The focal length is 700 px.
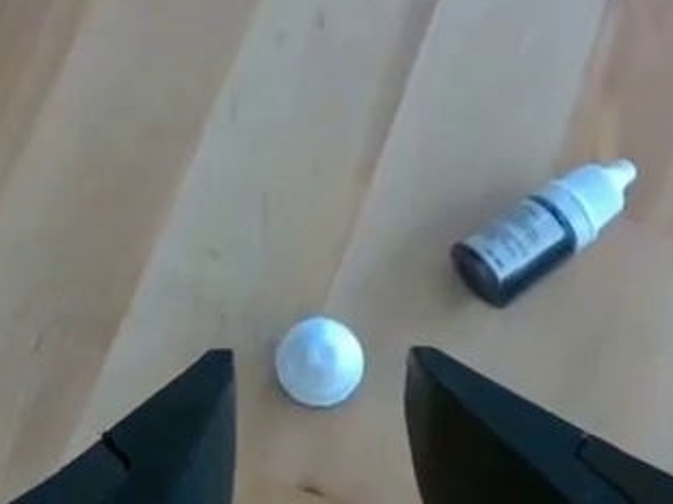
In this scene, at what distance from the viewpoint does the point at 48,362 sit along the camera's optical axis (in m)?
0.167

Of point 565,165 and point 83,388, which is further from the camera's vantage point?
point 565,165

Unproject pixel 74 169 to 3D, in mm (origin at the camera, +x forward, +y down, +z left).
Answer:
(178, -22, 69)

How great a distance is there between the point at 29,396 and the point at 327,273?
8.0 cm

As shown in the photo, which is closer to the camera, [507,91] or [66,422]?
[66,422]

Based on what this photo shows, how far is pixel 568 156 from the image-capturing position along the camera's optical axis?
7.42 inches

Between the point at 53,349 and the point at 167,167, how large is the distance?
2.15 inches

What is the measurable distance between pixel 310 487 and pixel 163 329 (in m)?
0.052

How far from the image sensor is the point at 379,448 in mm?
169

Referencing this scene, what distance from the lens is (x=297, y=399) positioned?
16.9 centimetres

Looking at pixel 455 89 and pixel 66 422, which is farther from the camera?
pixel 455 89

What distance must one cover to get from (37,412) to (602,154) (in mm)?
157

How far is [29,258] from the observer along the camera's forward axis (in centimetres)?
17.2

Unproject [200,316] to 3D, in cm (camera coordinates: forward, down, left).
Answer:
(17.3, 1.6, 3.4)

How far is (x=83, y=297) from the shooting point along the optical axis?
0.172 m

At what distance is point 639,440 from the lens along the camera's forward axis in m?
0.174

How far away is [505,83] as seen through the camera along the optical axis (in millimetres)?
192

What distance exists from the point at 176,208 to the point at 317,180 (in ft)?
0.121

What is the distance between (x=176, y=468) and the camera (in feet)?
0.216

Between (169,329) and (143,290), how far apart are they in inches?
0.47

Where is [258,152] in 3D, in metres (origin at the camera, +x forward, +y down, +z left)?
(0.183, -0.026, 0.021)
